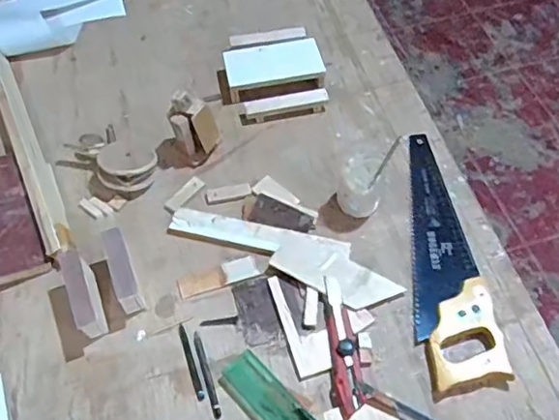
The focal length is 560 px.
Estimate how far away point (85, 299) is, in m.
0.716
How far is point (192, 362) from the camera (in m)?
0.707
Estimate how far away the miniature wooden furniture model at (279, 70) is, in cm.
98.1
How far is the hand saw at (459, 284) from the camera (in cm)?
78.5
